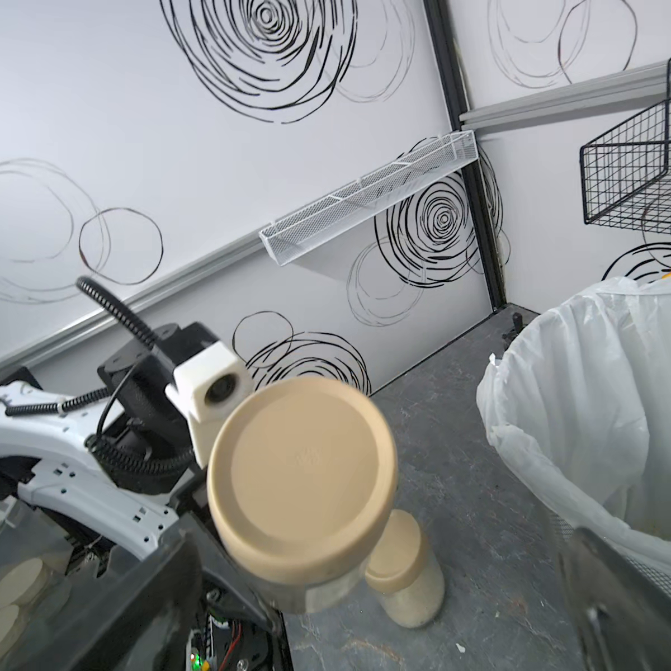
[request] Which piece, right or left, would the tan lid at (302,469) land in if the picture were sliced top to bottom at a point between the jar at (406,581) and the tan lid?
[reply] left
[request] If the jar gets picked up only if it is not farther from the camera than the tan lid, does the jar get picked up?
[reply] no
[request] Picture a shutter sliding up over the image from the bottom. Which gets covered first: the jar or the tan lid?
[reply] the jar
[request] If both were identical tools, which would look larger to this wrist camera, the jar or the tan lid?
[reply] the tan lid
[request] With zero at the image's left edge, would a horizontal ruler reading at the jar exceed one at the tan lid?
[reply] yes
